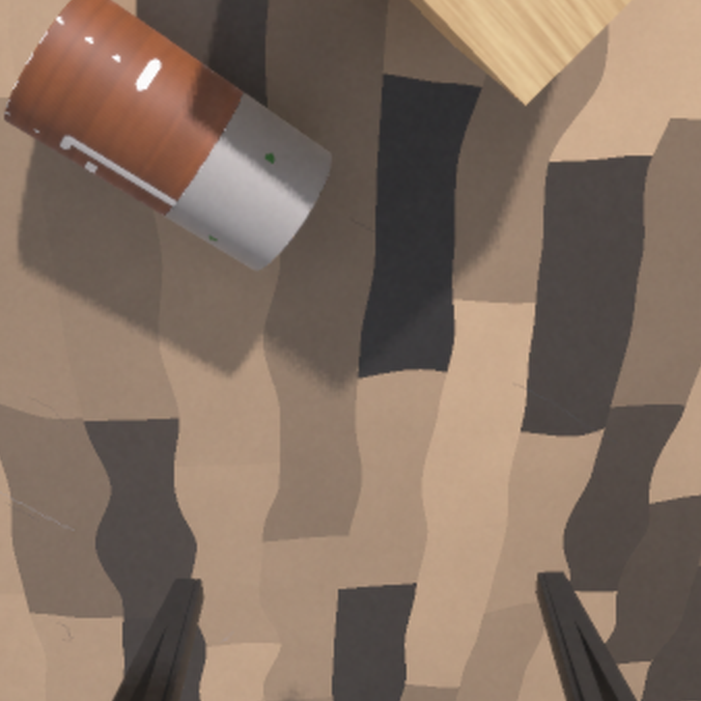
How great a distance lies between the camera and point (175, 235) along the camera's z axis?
185 mm

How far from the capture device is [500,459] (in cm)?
23.7

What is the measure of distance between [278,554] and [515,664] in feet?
0.374

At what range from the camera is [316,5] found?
15.7cm

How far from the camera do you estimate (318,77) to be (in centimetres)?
16.6

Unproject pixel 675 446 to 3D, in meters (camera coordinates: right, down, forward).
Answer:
(0.108, 0.031, 0.240)

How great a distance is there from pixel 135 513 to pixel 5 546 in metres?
0.044

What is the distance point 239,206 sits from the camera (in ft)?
0.484

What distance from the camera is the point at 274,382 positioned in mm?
213

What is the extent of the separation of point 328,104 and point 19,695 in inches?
9.68

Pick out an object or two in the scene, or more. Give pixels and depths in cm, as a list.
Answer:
- battery [166,131]: 13.9 cm

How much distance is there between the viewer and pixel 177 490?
0.233 meters

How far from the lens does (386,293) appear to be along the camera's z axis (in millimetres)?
200

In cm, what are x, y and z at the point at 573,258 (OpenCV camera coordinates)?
(6.3, -2.6, 19.8)
